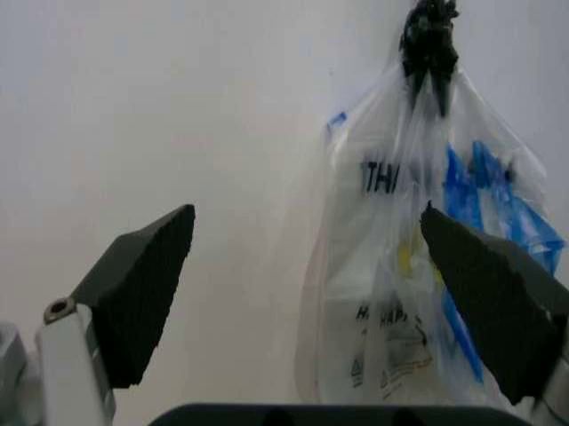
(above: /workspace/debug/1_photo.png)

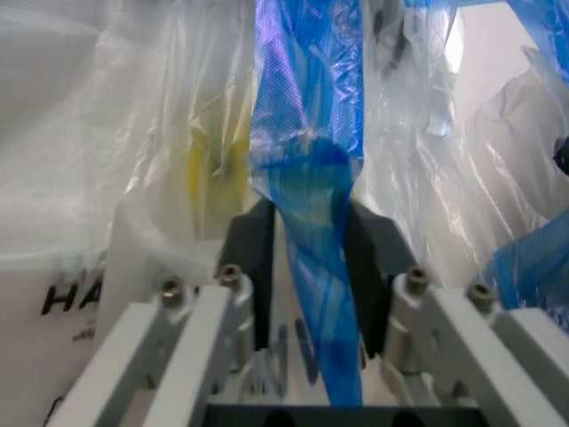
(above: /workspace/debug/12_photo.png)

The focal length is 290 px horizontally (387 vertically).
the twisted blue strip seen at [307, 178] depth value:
4.5 inches.
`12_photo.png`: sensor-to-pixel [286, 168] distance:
4.5 inches.
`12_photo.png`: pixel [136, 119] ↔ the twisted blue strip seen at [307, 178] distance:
3.8 inches.
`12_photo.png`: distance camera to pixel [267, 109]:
4.6 inches.
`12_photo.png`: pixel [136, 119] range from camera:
5.9 inches.
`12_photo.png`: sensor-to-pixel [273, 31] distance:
4.6 inches.
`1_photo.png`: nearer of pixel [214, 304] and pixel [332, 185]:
Pixel [332, 185].
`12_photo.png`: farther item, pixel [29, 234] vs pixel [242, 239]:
Pixel [29, 234].
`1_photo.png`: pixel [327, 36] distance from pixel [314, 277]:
9.6 inches.
